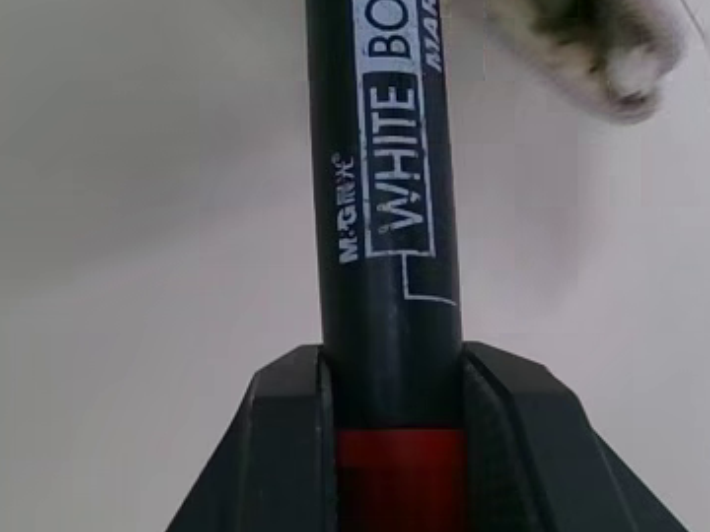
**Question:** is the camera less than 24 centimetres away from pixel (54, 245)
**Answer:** yes

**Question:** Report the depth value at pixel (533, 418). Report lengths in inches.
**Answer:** approximately 2.9 inches

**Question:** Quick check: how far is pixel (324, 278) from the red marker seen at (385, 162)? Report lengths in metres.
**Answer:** approximately 0.015 metres

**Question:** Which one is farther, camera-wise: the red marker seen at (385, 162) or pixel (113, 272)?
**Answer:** pixel (113, 272)

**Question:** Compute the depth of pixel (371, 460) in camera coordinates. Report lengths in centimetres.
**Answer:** approximately 8.4 centimetres

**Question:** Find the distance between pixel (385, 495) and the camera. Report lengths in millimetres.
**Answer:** approximately 83 millimetres

